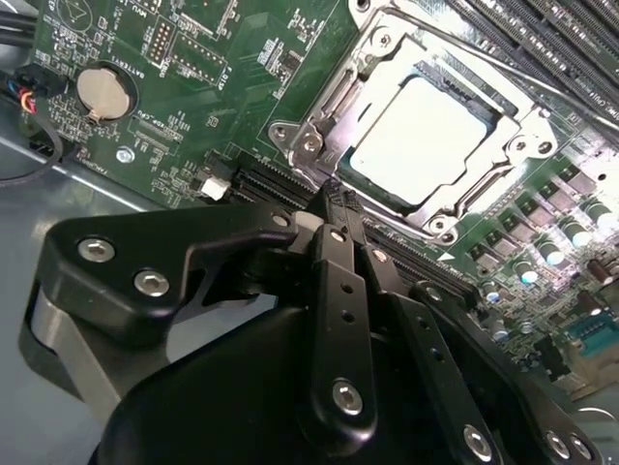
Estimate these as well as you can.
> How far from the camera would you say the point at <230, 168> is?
14.9 cm
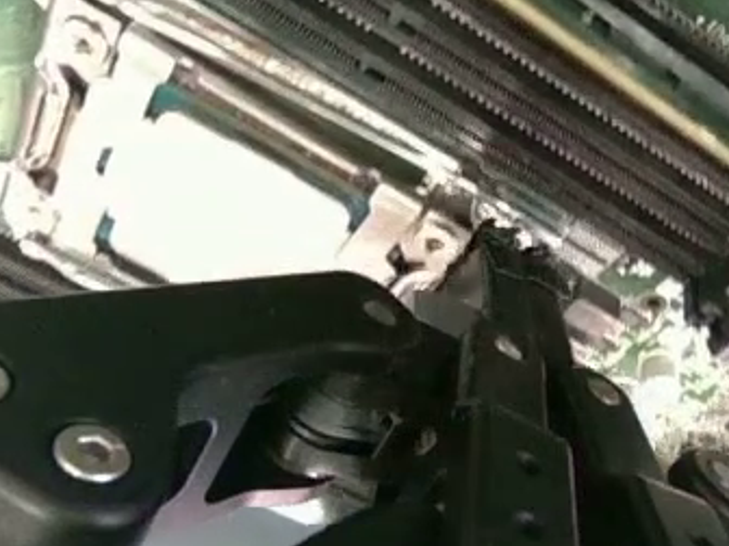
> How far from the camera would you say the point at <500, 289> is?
14.3 cm
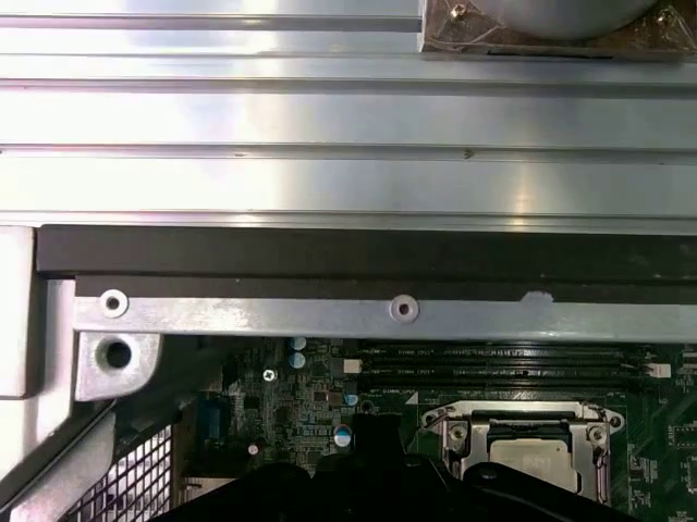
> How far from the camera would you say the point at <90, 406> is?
8.2 cm
